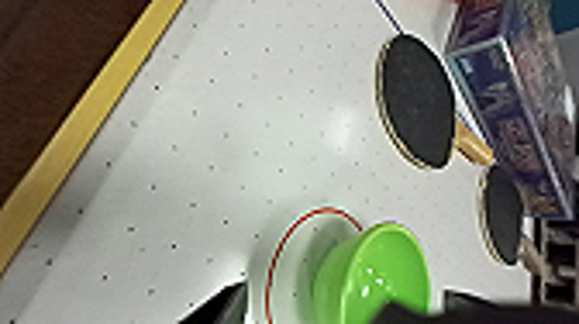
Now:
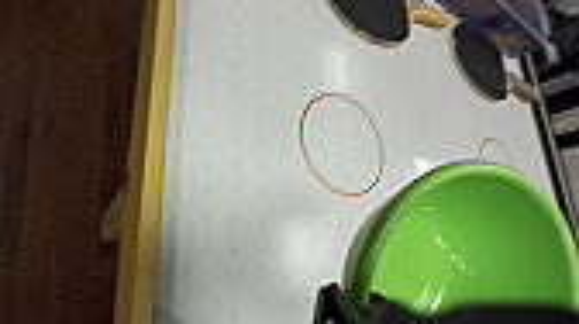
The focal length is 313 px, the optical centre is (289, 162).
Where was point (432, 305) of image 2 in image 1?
out of view
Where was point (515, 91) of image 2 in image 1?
[524, 258]
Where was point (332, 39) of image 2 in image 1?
[365, 138]
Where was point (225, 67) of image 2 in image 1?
[212, 130]
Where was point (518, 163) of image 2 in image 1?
out of view
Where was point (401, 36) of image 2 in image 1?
[439, 163]
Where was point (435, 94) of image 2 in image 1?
[450, 240]
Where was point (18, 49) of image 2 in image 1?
out of view
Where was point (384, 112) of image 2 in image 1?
hidden
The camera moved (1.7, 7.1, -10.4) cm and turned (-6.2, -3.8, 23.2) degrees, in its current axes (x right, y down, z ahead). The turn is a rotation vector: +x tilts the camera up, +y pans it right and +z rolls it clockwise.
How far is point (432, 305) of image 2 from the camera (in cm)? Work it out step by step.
Same point in image 1: out of view, so can't triangulate
Estimated depth ≈ 19.3 cm
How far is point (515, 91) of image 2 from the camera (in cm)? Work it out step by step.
Same point in image 1: (524, 258)
Lens distortion: small
Corrected for the turn = (524, 258) rotated by (6.2, 3.8, -23.2) degrees = (568, 119)
Shift in x = 568 − 515 = 53 px
Pixels from centre = 568 − 289 = 279 px
Depth = (focal length × move right − pixels from centre × move ahead) / shift = (313 × 1.7 − 279 × (-10.4)) / 53 = (532.1 − (-2901.6)) / 53 = 3433.7 / 53 = 64.8 cm
